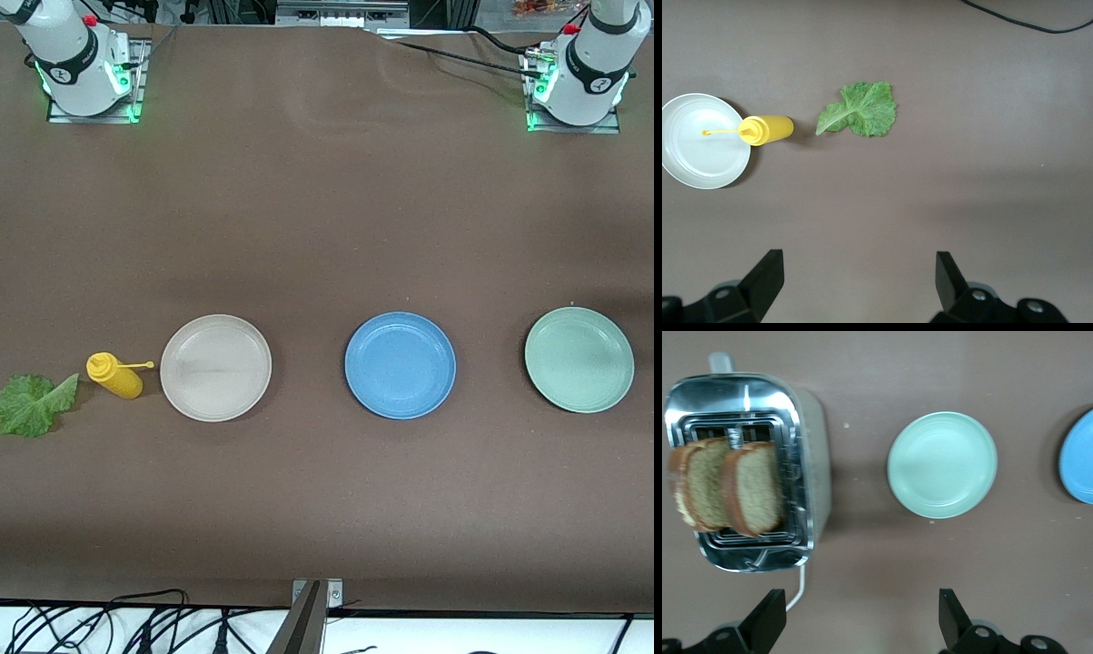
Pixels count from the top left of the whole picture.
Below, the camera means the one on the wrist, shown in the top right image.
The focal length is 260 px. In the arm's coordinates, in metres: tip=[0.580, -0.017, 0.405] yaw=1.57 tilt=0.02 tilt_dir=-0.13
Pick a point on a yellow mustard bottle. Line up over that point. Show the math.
Yellow mustard bottle: at (766, 130)
Spot straight below the gripper: (872, 164)
Gap right in the picture: about -0.168 m
Gap up in the picture: about 0.077 m
Picture right, in the arm's axes = (cos(yaw), sin(yaw)) = (cos(1.57), sin(1.57)) = (0.001, 1.000)
Picture up, in the arm's axes = (-sin(yaw), cos(yaw)) = (-1.000, 0.001)
Move = gap right * picture right + gap up * picture up = -0.168 * (0.001, 1.000) + 0.077 * (-1.000, 0.001) = (-0.077, -0.168) m
Target = tip + move = (0.580, -0.017) + (-0.077, -0.168) = (0.503, -0.185) m
Distance to move = sqrt((-0.077)^2 + (-0.168)^2) = 0.185 m
Already lined up (within 0.02 m)? 0.185 >= 0.02, so no
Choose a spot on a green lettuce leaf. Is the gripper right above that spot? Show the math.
Green lettuce leaf: at (859, 109)
Spot straight below the gripper: (872, 164)
Gap right in the picture: about -0.026 m
Gap up in the picture: about 0.114 m
Picture right, in the arm's axes = (cos(yaw), sin(yaw)) = (cos(1.57), sin(1.57)) = (0.001, 1.000)
Picture up, in the arm's axes = (-sin(yaw), cos(yaw)) = (-1.000, 0.001)
Move = gap right * picture right + gap up * picture up = -0.026 * (0.001, 1.000) + 0.114 * (-1.000, 0.001) = (-0.114, -0.026) m
Target = tip + move = (0.580, -0.017) + (-0.114, -0.026) = (0.466, -0.043) m
Distance to move = sqrt((-0.114)^2 + (-0.026)^2) = 0.117 m
Lined up (within 0.02 m)? 0.117 >= 0.02, so no
